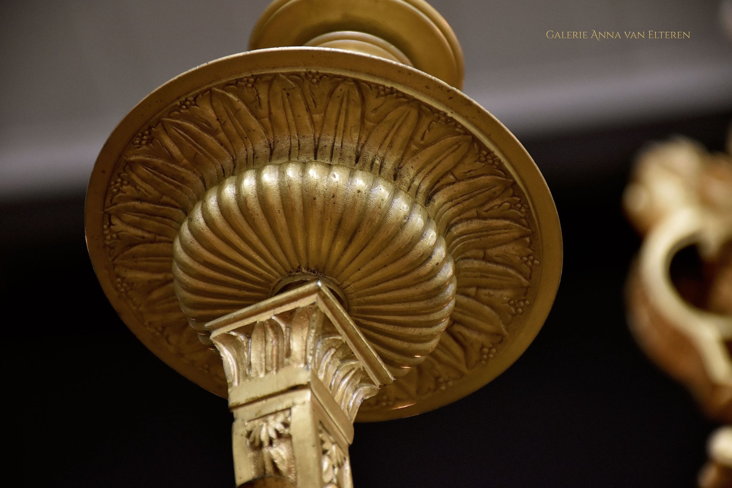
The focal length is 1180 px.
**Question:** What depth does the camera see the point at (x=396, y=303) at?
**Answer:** 25.5 cm.

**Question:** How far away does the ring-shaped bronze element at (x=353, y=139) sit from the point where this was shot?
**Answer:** 25.4 cm.

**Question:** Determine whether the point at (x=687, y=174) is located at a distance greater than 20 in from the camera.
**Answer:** No.

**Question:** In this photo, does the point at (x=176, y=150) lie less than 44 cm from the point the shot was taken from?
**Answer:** Yes.

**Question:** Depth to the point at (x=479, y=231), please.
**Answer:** 26.5 cm.

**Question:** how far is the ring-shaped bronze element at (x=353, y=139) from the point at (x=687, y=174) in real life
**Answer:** 12.5 cm.

